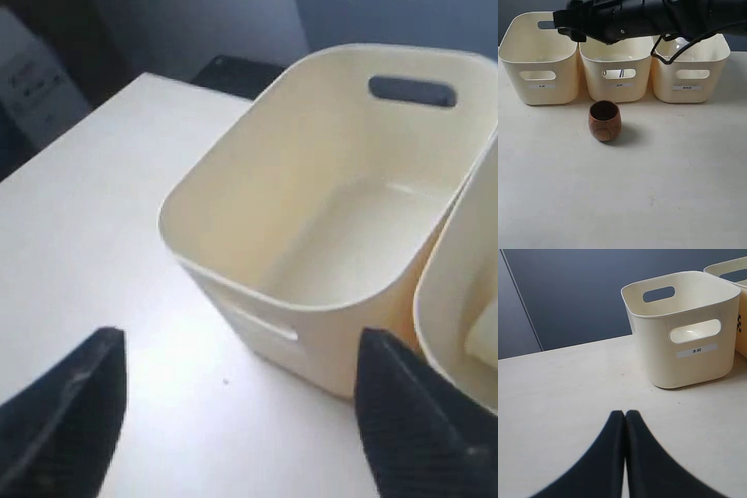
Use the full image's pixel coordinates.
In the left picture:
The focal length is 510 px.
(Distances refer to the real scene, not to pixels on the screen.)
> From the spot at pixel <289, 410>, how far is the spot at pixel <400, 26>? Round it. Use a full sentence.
Measured in 3D, the distance from the spot at pixel <289, 410> to the spot at pixel <400, 26> is 0.67 metres.
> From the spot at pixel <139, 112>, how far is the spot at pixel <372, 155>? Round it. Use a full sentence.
Measured in 3D, the distance from the spot at pixel <139, 112> to the spot at pixel <372, 155> is 0.39 metres.
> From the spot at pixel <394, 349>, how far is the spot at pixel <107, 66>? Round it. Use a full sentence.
Measured in 3D, the distance from the spot at pixel <394, 349> to the spot at pixel <107, 66> is 1.81 metres.
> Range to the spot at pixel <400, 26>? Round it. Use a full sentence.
Looking through the camera, the spot at pixel <400, 26> is about 0.81 metres away.
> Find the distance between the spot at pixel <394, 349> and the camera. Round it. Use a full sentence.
The depth at the spot at pixel <394, 349> is 0.11 metres.
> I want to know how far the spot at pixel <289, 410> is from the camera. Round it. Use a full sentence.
The estimated depth of the spot at pixel <289, 410> from the camera is 0.38 metres.
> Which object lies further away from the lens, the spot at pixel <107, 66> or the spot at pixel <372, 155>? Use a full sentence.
Out of the spot at pixel <107, 66> and the spot at pixel <372, 155>, the one further from the camera is the spot at pixel <107, 66>.
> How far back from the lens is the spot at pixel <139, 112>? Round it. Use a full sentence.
The estimated depth of the spot at pixel <139, 112> from the camera is 0.74 metres.
